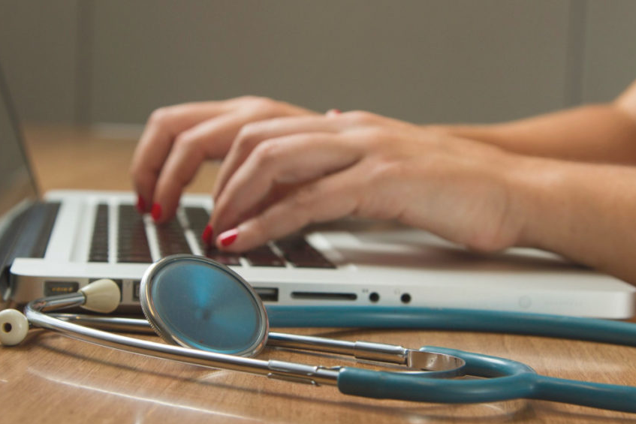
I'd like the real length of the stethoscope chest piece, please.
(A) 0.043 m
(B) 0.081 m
(A) 0.043 m
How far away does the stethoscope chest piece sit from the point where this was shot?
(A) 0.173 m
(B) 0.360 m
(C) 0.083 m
(B) 0.360 m
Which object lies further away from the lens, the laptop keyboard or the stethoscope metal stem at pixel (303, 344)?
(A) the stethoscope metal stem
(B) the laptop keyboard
(B) the laptop keyboard
